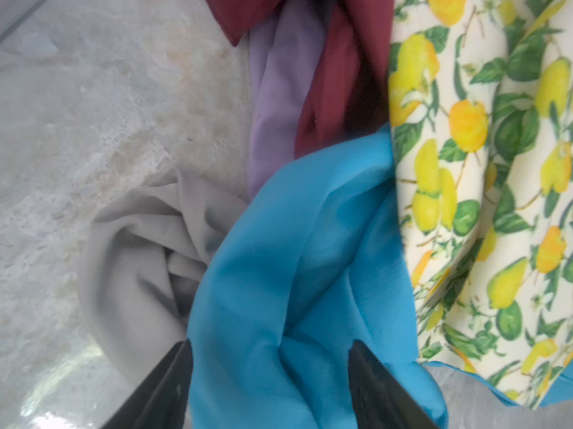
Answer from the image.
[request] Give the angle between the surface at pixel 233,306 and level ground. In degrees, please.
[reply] 12 deg.
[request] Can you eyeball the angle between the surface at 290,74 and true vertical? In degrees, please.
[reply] 46 deg.
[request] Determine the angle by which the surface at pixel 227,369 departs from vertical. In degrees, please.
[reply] 63 deg.
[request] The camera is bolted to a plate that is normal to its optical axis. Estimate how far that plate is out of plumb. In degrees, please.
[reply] 66 deg.
